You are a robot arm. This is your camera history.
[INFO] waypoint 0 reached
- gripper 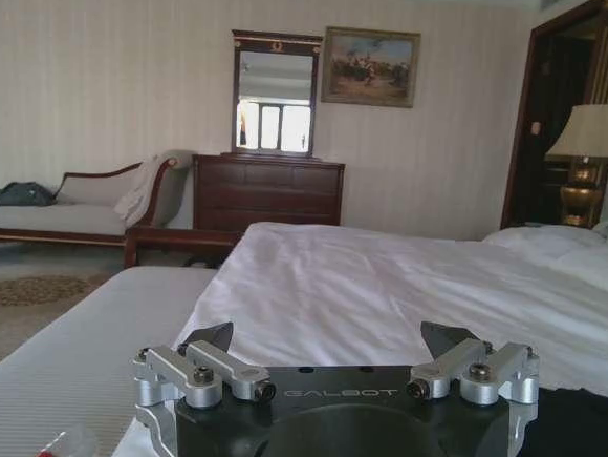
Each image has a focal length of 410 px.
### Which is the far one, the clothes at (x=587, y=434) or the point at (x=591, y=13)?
The point at (x=591, y=13)

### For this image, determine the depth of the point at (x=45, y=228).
10 ft

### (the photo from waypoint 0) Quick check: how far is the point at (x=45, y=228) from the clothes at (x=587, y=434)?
11 ft

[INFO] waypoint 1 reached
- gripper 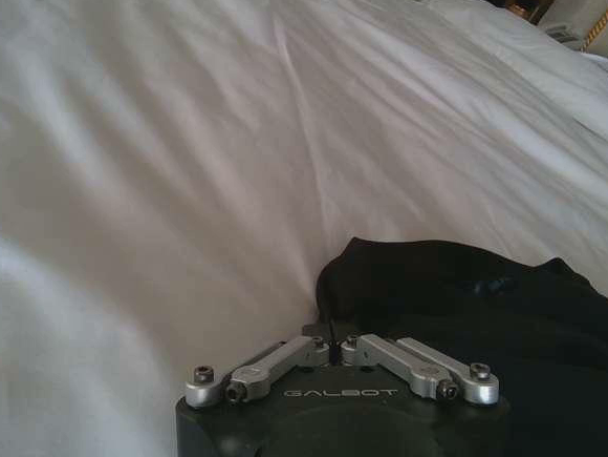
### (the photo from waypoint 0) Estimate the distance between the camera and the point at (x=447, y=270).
4 ft

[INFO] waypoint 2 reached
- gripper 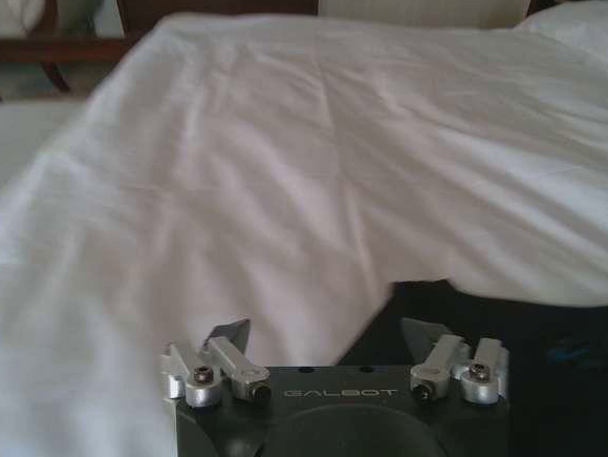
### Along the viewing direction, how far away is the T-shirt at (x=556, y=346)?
1 ft

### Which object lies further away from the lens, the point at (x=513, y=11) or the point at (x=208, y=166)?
The point at (x=513, y=11)

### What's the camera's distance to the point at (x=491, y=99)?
2 ft

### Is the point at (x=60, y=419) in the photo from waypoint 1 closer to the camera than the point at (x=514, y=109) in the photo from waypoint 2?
Yes

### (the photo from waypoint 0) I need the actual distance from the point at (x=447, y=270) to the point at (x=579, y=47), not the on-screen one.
10 ft

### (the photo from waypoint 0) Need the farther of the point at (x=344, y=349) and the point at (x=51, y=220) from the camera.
The point at (x=51, y=220)

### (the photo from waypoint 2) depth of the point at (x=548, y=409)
1 ft

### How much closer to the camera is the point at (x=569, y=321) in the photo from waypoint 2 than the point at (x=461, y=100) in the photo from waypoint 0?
11 ft

